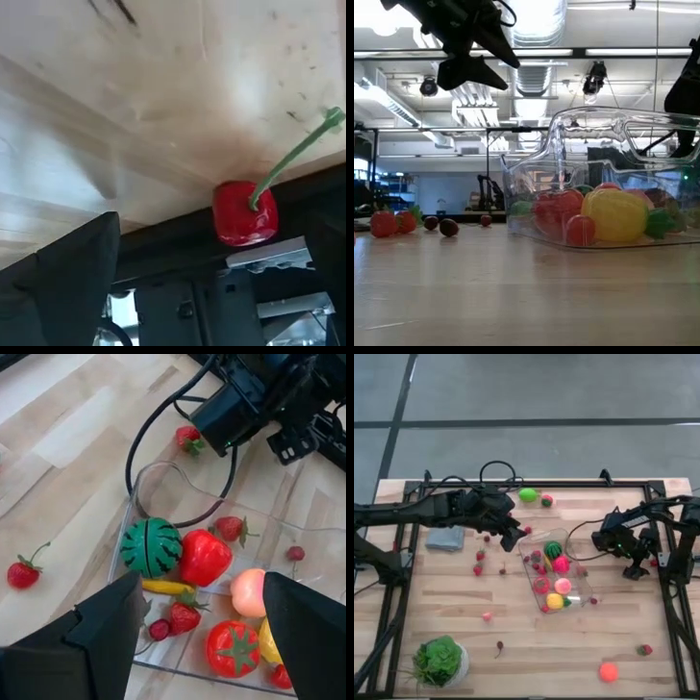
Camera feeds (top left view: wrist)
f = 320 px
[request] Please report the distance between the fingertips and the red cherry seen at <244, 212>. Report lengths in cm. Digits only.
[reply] 1.1
